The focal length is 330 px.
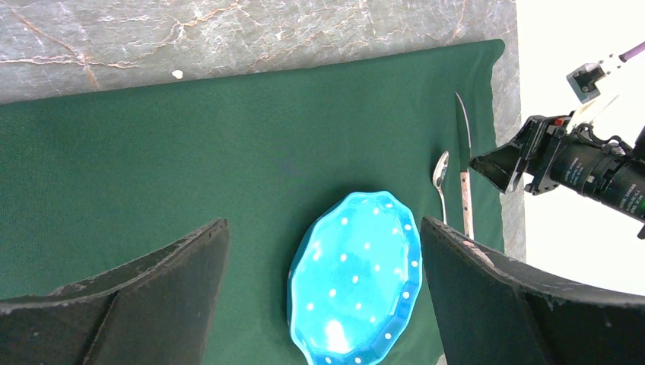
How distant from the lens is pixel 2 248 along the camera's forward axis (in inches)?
7.24

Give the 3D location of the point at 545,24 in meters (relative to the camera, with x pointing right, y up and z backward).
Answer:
(0.409, 0.298, -0.611)

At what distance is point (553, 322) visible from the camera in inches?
2.40

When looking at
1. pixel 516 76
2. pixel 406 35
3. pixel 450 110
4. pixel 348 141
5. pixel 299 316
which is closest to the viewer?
pixel 299 316

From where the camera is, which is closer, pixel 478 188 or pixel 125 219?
pixel 125 219

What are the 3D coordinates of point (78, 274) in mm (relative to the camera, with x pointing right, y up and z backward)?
(-158, -58, -206)

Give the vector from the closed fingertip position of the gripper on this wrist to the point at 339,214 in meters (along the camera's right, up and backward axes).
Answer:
(0.014, -0.012, -0.184)

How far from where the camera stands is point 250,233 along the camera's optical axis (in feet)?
0.927

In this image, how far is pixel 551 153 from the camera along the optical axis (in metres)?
0.380

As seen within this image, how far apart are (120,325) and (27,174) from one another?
6.98 inches

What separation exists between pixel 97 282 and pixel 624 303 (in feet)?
0.347

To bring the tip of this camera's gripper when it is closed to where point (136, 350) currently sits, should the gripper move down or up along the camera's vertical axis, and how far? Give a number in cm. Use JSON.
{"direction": "down", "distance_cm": 2.1}

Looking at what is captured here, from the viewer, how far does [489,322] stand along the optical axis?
0.085 metres

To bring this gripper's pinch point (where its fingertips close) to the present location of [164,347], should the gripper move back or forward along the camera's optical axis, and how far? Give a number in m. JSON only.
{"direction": "back", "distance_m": 0.060}

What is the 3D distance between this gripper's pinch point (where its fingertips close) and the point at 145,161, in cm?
15.0

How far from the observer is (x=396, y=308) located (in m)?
0.405

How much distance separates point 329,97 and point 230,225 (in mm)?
155

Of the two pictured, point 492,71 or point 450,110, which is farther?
point 492,71

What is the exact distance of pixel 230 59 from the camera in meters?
0.265

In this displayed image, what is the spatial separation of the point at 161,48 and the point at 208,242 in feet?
0.582

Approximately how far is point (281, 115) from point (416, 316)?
1.081 ft

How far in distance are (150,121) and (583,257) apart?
818 mm

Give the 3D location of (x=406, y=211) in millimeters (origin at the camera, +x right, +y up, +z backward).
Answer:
(92, -33, -384)

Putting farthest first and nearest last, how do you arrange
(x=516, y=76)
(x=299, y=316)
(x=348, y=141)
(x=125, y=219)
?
(x=516, y=76) > (x=348, y=141) > (x=299, y=316) > (x=125, y=219)

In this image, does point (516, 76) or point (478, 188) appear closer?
point (478, 188)

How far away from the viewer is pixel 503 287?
0.078 metres

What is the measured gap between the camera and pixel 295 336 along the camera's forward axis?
292 millimetres
